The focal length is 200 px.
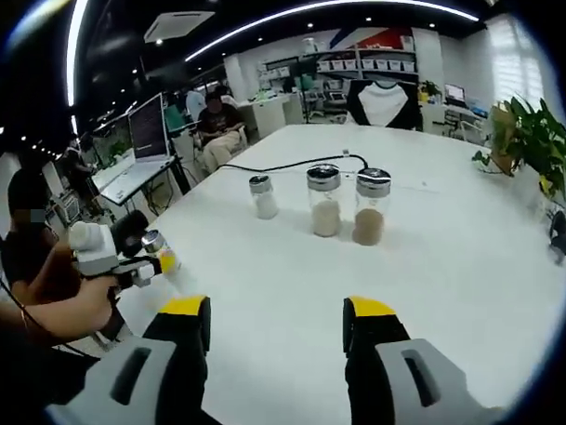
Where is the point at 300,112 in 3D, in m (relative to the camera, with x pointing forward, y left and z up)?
(3.833, -0.395, 2.146)

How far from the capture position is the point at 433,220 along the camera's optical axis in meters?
0.322

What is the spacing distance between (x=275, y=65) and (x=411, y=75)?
3.676 meters

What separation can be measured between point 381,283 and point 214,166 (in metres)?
2.067

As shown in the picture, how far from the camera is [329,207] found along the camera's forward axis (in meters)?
0.316

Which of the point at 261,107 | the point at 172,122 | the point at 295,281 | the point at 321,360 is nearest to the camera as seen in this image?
the point at 321,360

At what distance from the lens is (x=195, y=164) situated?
202.0cm

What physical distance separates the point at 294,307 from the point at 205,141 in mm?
2284

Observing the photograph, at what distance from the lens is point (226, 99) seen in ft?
6.864

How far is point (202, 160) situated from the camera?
205.7cm

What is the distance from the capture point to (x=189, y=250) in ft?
1.265

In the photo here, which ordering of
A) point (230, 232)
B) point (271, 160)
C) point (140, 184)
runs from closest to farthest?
point (230, 232) < point (140, 184) < point (271, 160)

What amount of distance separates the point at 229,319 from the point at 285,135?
88.5 centimetres

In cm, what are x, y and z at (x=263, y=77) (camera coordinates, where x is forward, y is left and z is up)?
(488.1, 55.3, 407.5)

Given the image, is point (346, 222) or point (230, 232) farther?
point (230, 232)

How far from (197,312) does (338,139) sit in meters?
0.818

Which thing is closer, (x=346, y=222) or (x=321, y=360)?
(x=321, y=360)

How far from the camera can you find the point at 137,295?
295mm

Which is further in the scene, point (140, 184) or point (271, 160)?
point (271, 160)

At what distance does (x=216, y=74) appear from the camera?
4.869 metres

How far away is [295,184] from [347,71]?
15.916ft

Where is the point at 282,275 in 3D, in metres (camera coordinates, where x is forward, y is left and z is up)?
(0.304, 0.001, -0.102)

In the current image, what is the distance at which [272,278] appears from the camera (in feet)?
0.990
